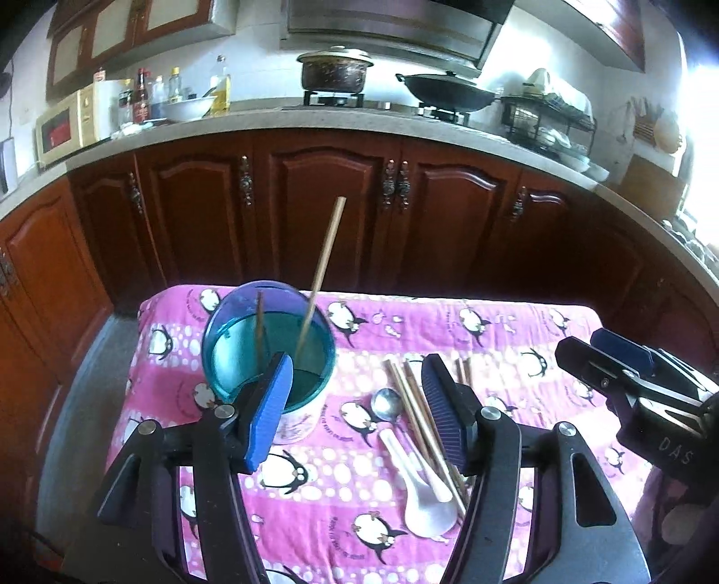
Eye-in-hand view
If I drew a straight line from the metal spoon at column 387, row 404 to the pink penguin cloth at column 517, row 341, how long would it be?
The distance is about 23.6 cm.

how far away is the white ceramic spoon at column 422, row 485 from the dish rack at column 548, row 121
About 141.9 cm, straight-line.

What is the distance between the camera and the metal spoon at column 387, row 404?
Maybe 31.8 cm.

Need the camera-distance difference: the wok at column 449, row 92 minus the fork handle at column 259, row 314.
Roughly 43.4 cm farther from the camera.

Check whether the distance from the camera to the pot at column 335, row 72 exceeds 100 cm.
no

Let me know the depth of the pink penguin cloth at column 517, row 341.
Roughly 38.5 cm from the viewpoint.

How far is the dish rack at column 548, row 121 from me, looking through this camera?
Roughly 84.7 cm.

